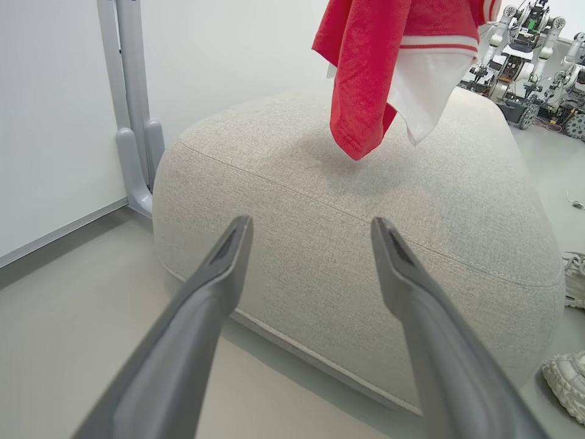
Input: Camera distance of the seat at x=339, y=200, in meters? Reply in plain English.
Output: The z-distance from the camera to the seat at x=339, y=200 is 0.353m.
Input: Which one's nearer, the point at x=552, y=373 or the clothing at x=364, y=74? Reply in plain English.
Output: The point at x=552, y=373 and the clothing at x=364, y=74 differ in depth, and the closer of them is the clothing at x=364, y=74.
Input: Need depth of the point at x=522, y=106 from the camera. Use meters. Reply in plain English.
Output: The distance between the lens and the point at x=522, y=106 is 2.168m.
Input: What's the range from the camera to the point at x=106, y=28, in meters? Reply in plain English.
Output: From where the picture was taken, the point at x=106, y=28 is about 0.553m away.
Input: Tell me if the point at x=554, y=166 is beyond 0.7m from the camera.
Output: yes
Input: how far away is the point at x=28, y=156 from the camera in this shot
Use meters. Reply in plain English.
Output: The depth of the point at x=28, y=156 is 0.525m.
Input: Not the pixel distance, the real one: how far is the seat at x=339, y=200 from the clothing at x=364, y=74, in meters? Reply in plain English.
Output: Measured in 3D, the distance from the seat at x=339, y=200 to the clothing at x=364, y=74 is 0.136m.
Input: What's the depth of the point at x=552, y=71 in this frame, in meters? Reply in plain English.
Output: As far as I can tell, the point at x=552, y=71 is 2.151m from the camera.
